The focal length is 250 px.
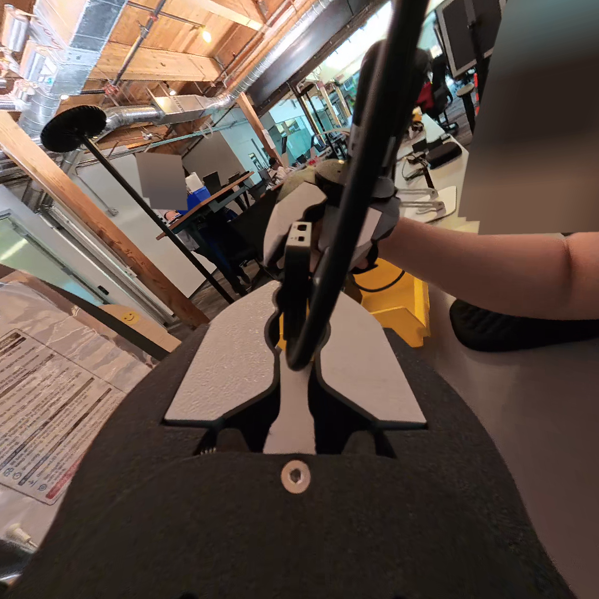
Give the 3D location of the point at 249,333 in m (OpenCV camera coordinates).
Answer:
(-0.018, 0.012, 0.090)

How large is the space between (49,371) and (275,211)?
371mm

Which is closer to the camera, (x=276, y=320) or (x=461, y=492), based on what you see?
(x=461, y=492)

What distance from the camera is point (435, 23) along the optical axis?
1239mm

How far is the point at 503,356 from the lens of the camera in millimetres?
339

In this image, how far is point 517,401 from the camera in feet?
0.961

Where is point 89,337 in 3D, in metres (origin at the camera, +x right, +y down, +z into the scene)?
(-0.307, 0.055, 0.368)

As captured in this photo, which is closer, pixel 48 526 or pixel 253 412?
pixel 253 412

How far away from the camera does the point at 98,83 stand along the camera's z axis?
317.4cm

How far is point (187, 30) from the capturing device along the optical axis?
3.996m

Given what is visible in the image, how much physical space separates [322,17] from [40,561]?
6.789 m

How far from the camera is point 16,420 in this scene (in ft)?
0.946

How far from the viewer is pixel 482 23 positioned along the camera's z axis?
1.150 metres

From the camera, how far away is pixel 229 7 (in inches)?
140.34

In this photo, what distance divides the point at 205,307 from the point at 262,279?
50.79 inches

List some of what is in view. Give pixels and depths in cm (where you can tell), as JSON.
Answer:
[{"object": "grey table", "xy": [519, 422], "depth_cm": 27.7}, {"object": "yellow bin", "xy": [399, 311], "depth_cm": 37.2}, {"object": "black hdmi cable", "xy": [366, 168]}]

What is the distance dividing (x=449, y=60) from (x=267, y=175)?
4005mm
